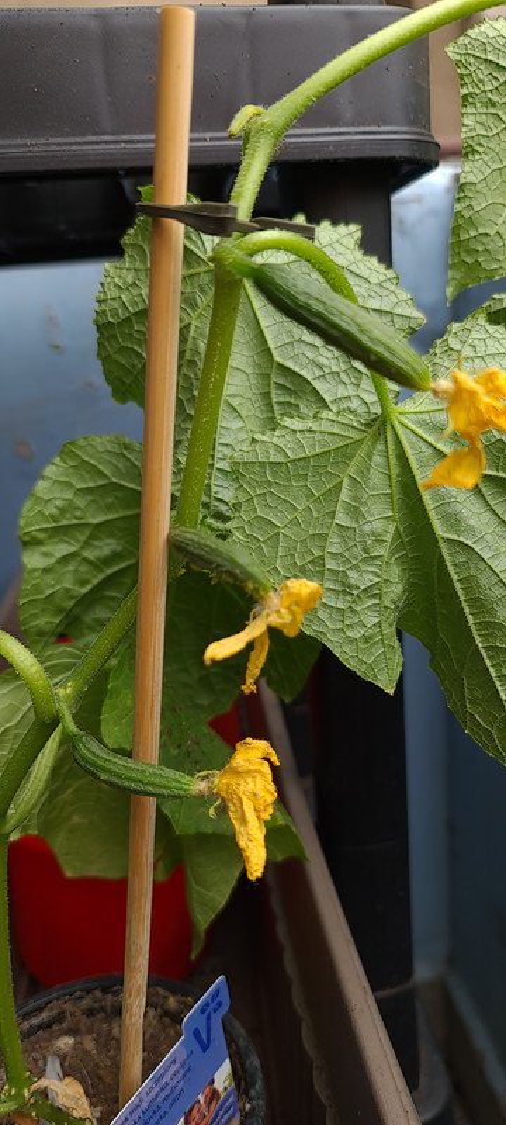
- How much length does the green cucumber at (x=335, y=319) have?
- 6.2 cm
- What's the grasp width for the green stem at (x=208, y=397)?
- 0.7 cm
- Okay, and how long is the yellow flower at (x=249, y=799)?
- 3.7 cm
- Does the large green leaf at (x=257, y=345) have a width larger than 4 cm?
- yep
